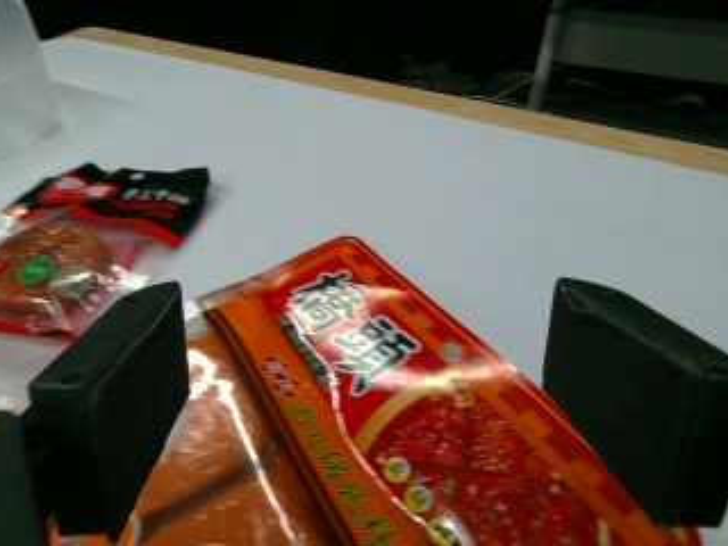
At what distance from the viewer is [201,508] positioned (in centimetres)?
14.9

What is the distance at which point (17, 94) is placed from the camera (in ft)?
1.121

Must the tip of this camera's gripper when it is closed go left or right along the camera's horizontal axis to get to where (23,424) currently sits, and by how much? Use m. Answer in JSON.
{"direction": "left", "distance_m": 0.043}

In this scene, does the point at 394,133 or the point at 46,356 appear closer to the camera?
the point at 46,356

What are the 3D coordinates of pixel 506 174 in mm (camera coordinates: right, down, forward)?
(90, -63, 323)

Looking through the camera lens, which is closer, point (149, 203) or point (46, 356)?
point (46, 356)

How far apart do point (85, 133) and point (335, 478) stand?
0.354 m

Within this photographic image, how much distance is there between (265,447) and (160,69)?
1.430 ft

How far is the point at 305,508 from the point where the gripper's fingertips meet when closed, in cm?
8.0

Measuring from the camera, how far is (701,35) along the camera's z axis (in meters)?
1.345

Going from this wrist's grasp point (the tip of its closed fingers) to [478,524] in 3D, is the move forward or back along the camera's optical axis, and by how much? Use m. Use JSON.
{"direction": "forward", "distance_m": 0.039}

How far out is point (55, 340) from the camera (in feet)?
0.719

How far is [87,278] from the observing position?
23.3cm

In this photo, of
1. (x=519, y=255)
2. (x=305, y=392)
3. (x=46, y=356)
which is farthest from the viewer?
(x=519, y=255)

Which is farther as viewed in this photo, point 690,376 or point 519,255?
point 519,255

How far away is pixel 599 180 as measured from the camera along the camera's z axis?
31.5 centimetres

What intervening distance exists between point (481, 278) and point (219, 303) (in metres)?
0.128

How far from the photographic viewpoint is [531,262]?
25.9cm

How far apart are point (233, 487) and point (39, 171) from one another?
0.980 feet

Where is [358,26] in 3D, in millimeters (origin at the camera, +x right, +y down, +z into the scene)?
(-20, -778, 1555)

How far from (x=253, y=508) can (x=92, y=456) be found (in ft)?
0.334

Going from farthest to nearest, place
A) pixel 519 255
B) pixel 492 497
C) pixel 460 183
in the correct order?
1. pixel 460 183
2. pixel 519 255
3. pixel 492 497

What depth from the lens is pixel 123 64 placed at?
482 millimetres

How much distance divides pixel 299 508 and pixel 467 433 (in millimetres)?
61

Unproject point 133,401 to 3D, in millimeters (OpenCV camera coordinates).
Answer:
(-35, 19, 71)

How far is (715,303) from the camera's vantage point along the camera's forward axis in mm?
238

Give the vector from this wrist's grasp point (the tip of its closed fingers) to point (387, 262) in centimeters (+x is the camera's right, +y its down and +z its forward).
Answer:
(1.1, -1.1, 12.4)
